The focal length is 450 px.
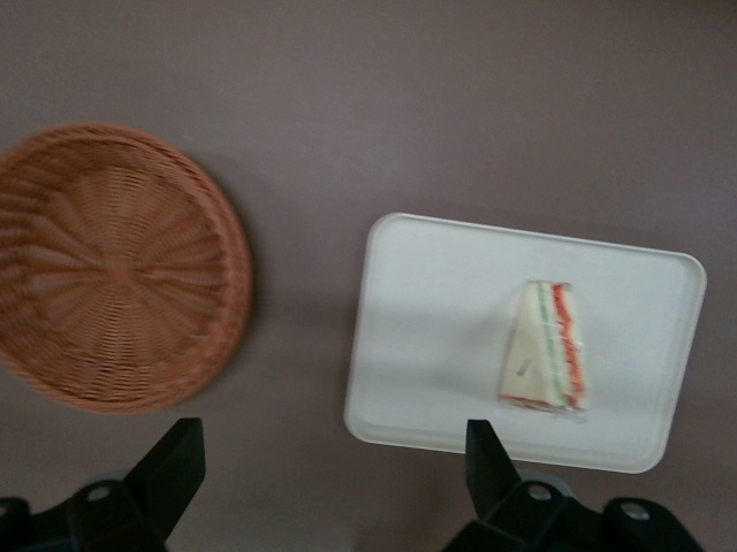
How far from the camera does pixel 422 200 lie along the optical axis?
487mm

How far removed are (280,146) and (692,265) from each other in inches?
18.64

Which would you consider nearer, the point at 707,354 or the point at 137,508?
the point at 137,508

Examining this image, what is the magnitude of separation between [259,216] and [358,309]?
0.149 metres

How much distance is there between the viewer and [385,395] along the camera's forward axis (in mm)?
517

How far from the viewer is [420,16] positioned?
0.460 m

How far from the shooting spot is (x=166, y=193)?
0.468 metres

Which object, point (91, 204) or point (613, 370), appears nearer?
point (91, 204)

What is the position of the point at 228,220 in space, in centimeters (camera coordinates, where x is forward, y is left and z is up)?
(43.3, 13.9, 6.0)

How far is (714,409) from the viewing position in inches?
20.56

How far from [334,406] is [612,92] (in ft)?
1.510

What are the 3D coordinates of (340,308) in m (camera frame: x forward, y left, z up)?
(0.503, 0.035, -0.030)

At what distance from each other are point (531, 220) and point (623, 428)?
0.272 m

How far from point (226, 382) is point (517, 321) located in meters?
0.340

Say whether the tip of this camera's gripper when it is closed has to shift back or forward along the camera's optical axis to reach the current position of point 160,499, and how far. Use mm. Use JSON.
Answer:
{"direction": "back", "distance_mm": 46}

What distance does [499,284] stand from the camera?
0.498 meters

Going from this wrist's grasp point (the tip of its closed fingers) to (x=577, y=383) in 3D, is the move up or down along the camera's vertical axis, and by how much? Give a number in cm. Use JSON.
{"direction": "down", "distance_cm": 4.9}

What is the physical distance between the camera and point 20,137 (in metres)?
0.471

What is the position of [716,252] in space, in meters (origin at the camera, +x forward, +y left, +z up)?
(0.495, -0.385, 0.033)

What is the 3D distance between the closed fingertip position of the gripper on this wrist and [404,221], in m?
0.348

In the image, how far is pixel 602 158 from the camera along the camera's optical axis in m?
0.481

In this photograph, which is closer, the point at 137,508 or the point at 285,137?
the point at 137,508

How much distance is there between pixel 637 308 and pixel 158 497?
52.6cm

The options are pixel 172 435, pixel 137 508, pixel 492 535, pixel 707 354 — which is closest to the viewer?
pixel 492 535

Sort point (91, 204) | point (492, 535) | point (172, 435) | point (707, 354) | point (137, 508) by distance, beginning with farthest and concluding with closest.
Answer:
point (707, 354) > point (91, 204) > point (172, 435) > point (137, 508) > point (492, 535)

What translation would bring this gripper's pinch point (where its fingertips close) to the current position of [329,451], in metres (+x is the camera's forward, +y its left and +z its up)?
(0.365, 0.037, -0.149)

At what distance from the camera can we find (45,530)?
0.098m
